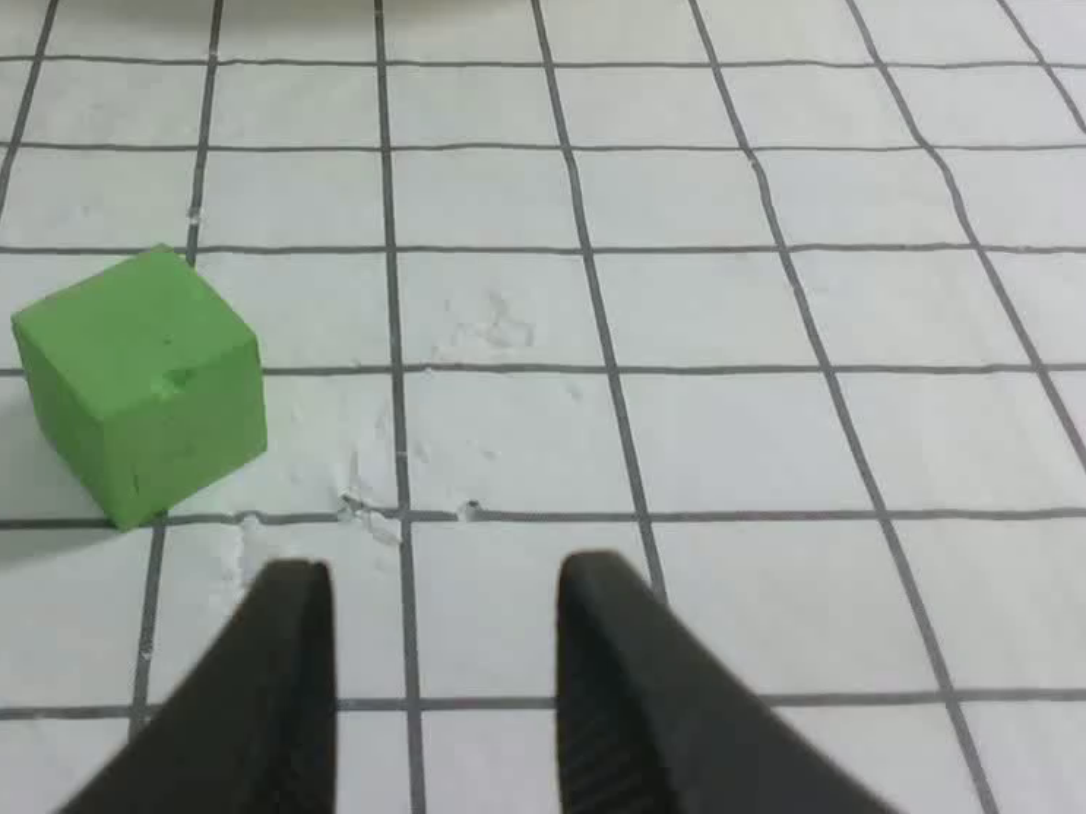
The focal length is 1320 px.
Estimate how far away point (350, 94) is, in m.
0.376
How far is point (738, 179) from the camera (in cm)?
35.1
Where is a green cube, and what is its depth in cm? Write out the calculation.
Pixel: (143, 370)
Edge pixels: (89, 278), (205, 484)
Apparent span = √((205 − 89)² + (484 − 278)²) = 236 px
True span ≈ 4.7 cm
Depth = focal length × true span / apparent span = 1320 × 4.7 / 236 = 26.3 cm
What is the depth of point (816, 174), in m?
0.353
